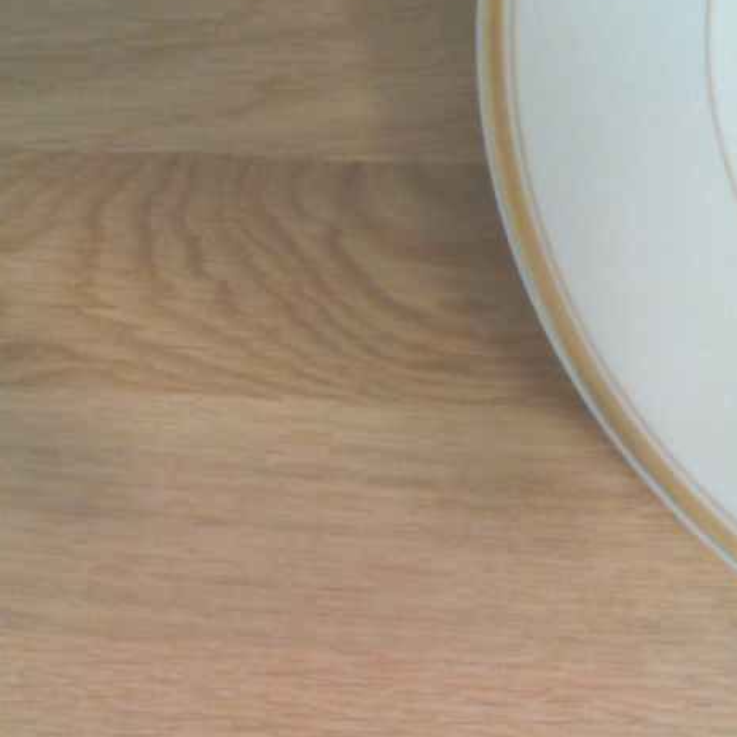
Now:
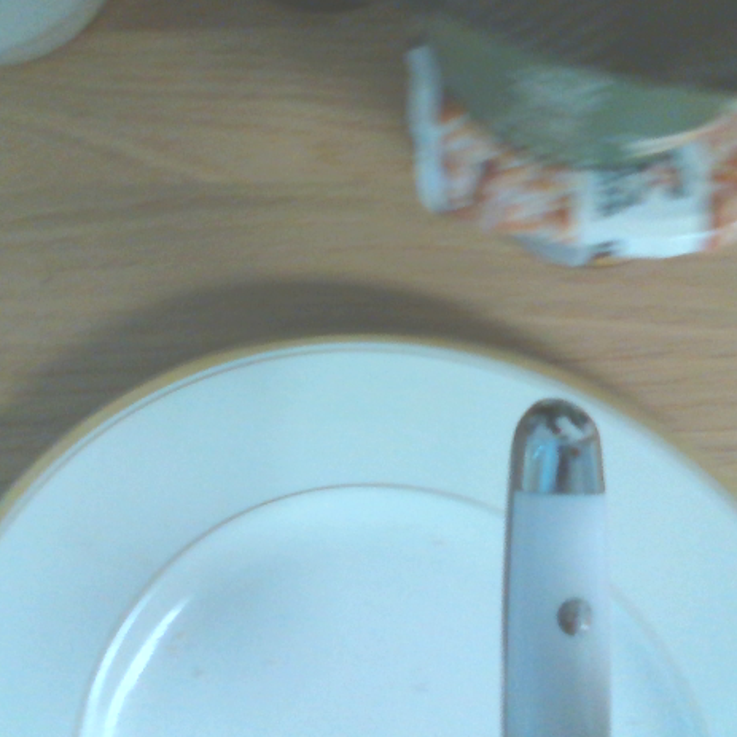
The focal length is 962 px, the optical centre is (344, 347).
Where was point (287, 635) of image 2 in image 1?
out of view
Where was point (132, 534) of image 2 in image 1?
out of view
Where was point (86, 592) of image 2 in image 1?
out of view
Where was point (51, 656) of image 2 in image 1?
out of view
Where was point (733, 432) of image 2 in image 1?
out of view
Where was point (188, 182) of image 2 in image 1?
out of view
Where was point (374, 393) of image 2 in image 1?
out of view
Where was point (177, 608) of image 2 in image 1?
out of view
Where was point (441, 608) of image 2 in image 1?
out of view
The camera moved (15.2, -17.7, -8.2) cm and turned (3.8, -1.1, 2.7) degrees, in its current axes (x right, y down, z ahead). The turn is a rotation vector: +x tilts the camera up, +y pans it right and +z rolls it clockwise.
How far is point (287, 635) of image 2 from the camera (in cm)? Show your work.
In image 1: out of view, so can't triangulate
Depth ≈ 27.5 cm
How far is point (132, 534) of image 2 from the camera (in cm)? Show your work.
In image 1: out of view, so can't triangulate
Depth ≈ 27.0 cm
